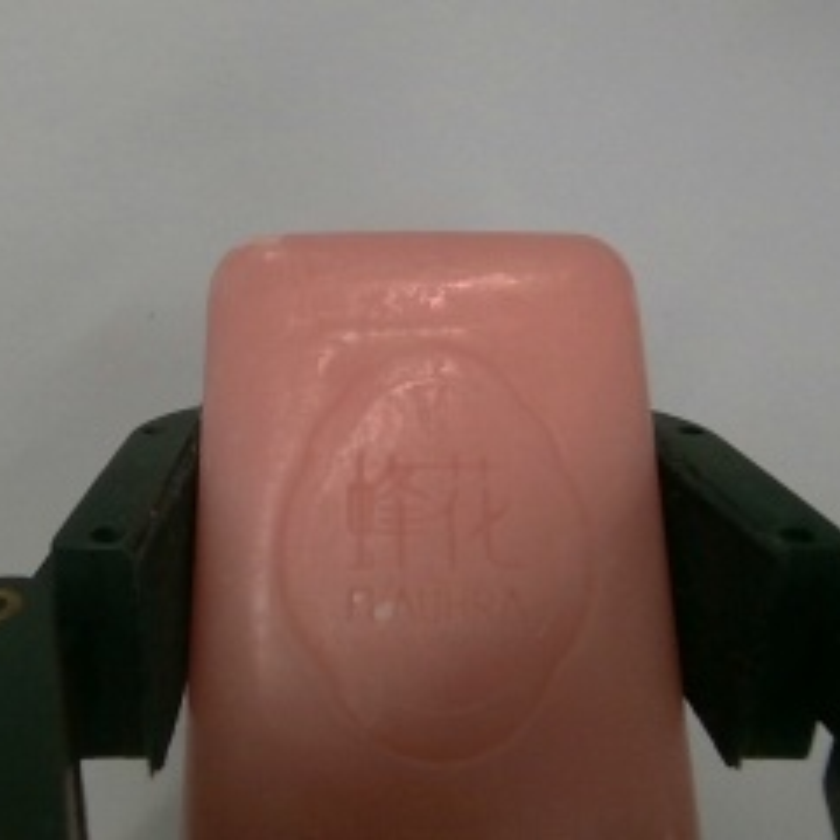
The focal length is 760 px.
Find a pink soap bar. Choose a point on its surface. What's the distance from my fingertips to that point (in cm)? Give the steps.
Where the fingertips would meet: pixel (397, 470), depth ≈ 11.4 cm
Pink soap bar: pixel (439, 698), depth ≈ 7.4 cm
Forward = object depth − fingertip depth = 7.4 − 11.4 = -4.0 cm
Right of the fingertips ≈ 0.1 cm
Down from the fingertips ≈ 2.0 cm
Distance = √(forward² + right² + down²) = √((-4.0)² + 0.1² + 2.0²) = 4.5 cm
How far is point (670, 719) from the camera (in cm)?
7.7
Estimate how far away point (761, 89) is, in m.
0.172
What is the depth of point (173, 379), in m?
0.151
